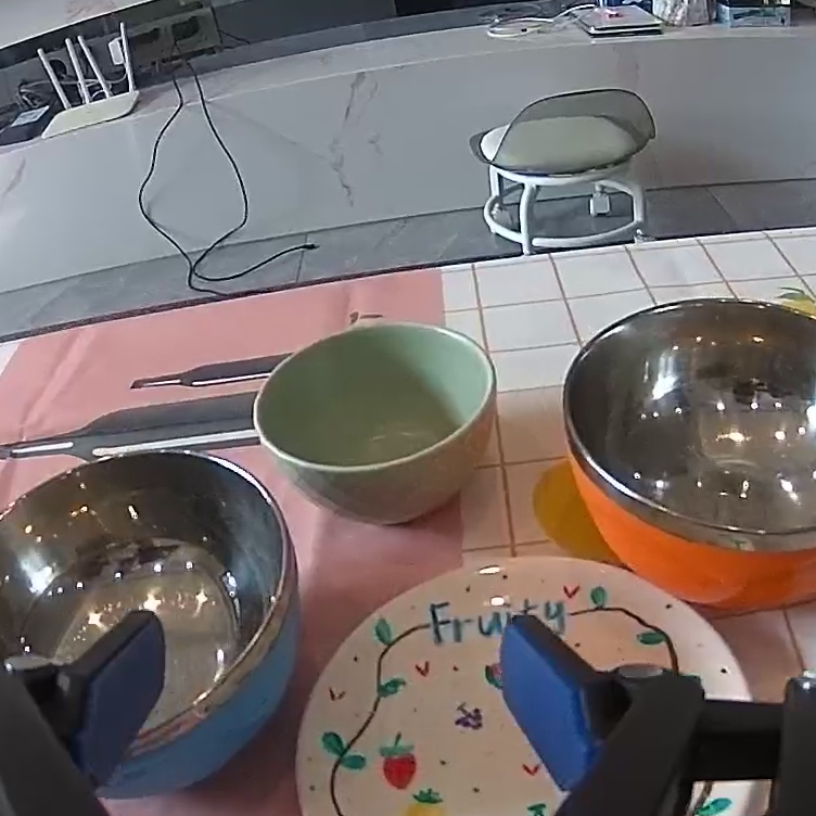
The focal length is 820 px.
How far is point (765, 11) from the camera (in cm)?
121.1
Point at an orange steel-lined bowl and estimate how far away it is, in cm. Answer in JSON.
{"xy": [741, 445], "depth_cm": 26.4}
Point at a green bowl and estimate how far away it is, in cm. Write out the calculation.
Pixel: (374, 416)
Opposite edges: (254, 412), (490, 430)
Span in the image = sqrt((490 - 254)^2 + (430 - 412)^2) = 237 px
Real span: about 9.3 cm
Depth = focal length * real span / span in the image = 820 * 9.3 / 237 = 32.2 cm
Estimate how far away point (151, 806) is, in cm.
24.6
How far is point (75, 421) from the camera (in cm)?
43.2
